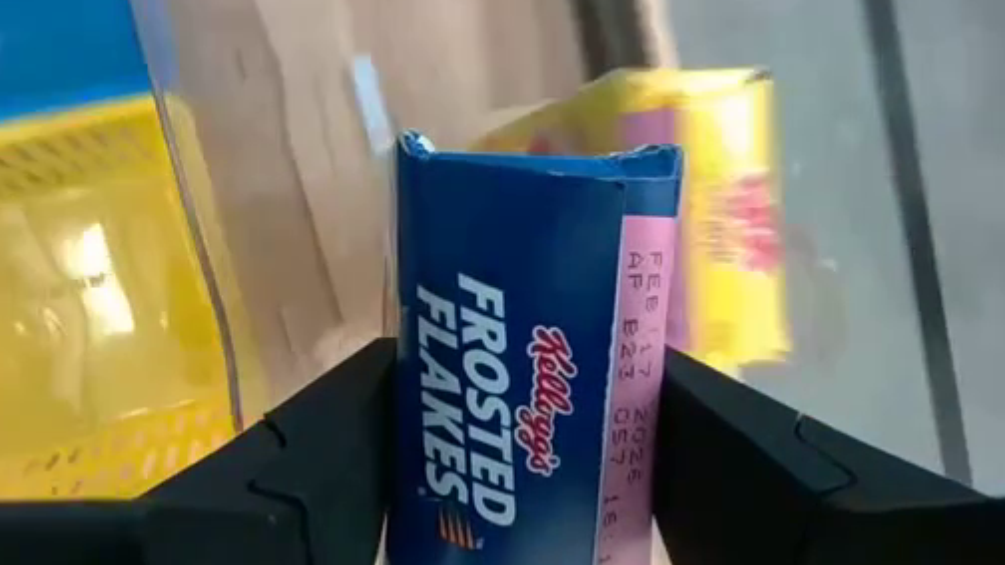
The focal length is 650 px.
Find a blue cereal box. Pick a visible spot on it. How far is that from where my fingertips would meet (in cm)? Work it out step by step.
Where the fingertips would meet: at (524, 373), depth ≈ 10.9 cm
Blue cereal box: at (535, 234), depth ≈ 7.1 cm
Ahead = object depth − fingertip depth = 7.1 − 10.9 = -3.8 cm
Right of the fingertips ≈ -0.2 cm
Down from the fingertips ≈ -2.2 cm
Straight-line distance = √(ahead² + right² + down²) = √((-3.8)² + (-0.2)² + (-2.2)²) = 4.4 cm
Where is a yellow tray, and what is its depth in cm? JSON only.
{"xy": [30, 384], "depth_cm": 22.4}
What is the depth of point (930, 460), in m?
1.423
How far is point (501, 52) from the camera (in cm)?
26.3
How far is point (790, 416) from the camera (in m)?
0.075
